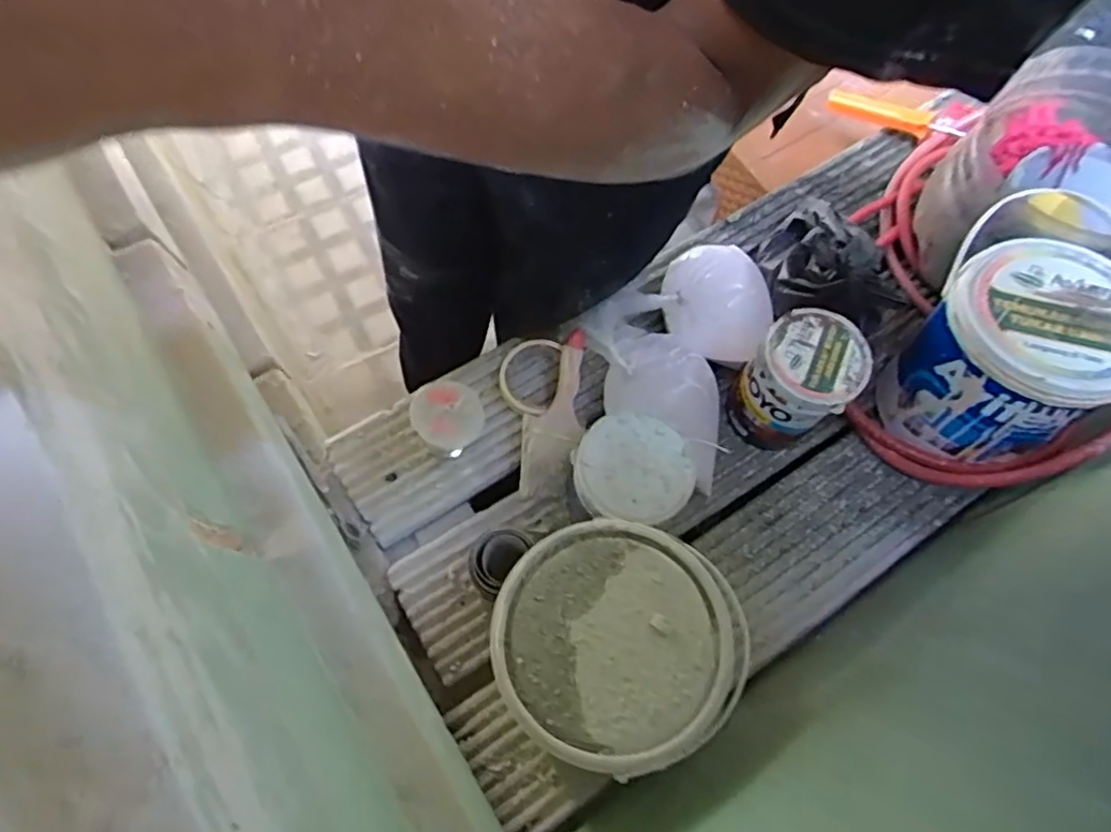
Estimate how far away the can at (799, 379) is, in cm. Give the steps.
Edge pixels: (843, 316), (757, 447)
Real size ≈ 17.3 cm
Apparent size = √((843 − 757)² + (447 − 316)²) = 157 px
Focal length ≈ 650 px
Distance from the camera = focal length × real size / apparent size = 650 × 17.3 / 157 = 71.6 cm
